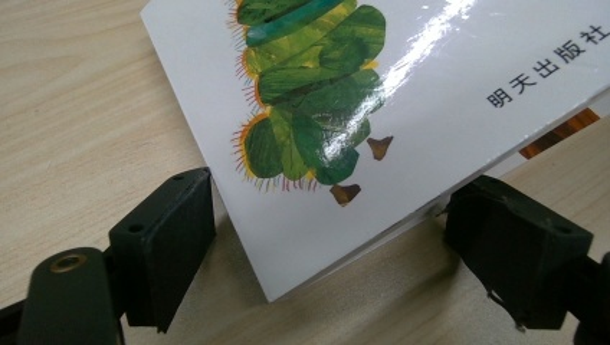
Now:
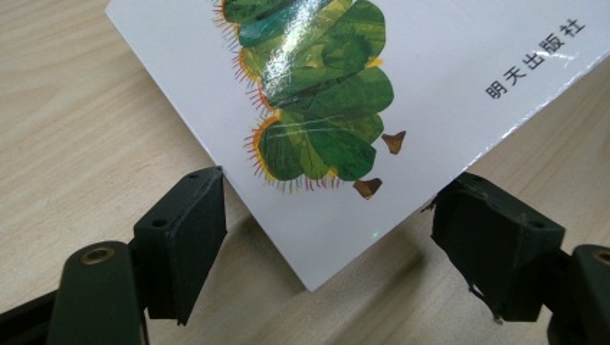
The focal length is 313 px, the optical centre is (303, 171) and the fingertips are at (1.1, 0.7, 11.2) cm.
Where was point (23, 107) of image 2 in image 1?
[49, 72]
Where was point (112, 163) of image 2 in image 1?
[116, 136]
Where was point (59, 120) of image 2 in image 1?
[77, 88]
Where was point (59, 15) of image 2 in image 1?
out of view
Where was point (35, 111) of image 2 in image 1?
[58, 77]
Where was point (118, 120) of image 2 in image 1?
[130, 95]
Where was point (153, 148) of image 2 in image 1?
[156, 127]
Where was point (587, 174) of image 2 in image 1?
out of view
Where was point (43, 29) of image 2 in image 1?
[83, 2]
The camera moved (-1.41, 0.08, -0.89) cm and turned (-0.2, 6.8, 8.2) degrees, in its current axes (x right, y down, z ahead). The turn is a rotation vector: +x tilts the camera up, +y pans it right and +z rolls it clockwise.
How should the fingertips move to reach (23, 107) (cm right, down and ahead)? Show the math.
Same point in image 1: (49, 72)
Lens distortion: small
With the camera's turn undone = (49, 72) rotated by (0.2, -6.8, -8.2) degrees = (-33, 104)
Parallax in x = -33 − 23 = -56 px
Pixels from centre = -33 − 303 = -336 px
Depth = (focal length × move right − pixels from centre × move ahead) ÷ parallax = (313 × (-1.41) − (-336) × (-0.89)) ÷ (-56) = (-441.33 − 299.04) ÷ (-56) = -740.37 ÷ (-56) = 13.2 cm
Right of the camera = (x − centre x) × depth ÷ focal length = (23 − 303) × 13.2 ÷ 313 = -11.8 cm
Down from the camera = (y − centre y) × depth ÷ focal length = (107 − 171) × 13.2 ÷ 313 = -2.7 cm
From the fingertips = (right, down, depth) − fingertips = (-11.8, -2.7, 13.2) − (1.1, 0.7, 11.2) = (-12.9, -3.4, 2.0) cm
Between the fingers? no
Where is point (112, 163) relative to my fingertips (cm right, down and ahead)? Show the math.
Same point in image 1: (116, 136)
Lens distortion: small
With the camera's turn undone = (116, 136) rotated by (0.2, -6.8, -8.2) degrees = (58, 164)
Parallax in x = 58 − 112 = -54 px
Pixels from centre = 58 − 303 = -245 px
Depth = (focal length × move right − pixels from centre × move ahead) ÷ parallax = (313 × (-1.41) − (-245) × (-0.89)) ÷ (-54) = (-441.33 − 218.05) ÷ (-54) = -659.38 ÷ (-54) = 12.2 cm
Right of the camera = (x − centre x) × depth ÷ focal length = (112 − 303) × 12.2 ÷ 313 = -7.4 cm
Down from the camera = (y − centre y) × depth ÷ focal length = (163 − 171) × 12.2 ÷ 313 = -0.3 cm
From the fingertips = (right, down, depth) − fingertips = (-7.4, -0.3, 12.2) − (1.1, 0.7, 11.2) = (-8.5, -1.0, 1.0) cm
Between the fingers? no
